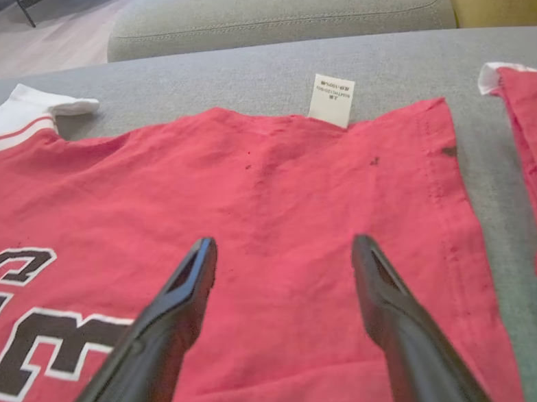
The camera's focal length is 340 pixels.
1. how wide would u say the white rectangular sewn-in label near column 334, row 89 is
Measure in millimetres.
It measures about 24 millimetres.
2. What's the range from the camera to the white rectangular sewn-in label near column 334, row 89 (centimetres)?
Close to 21.2 centimetres.
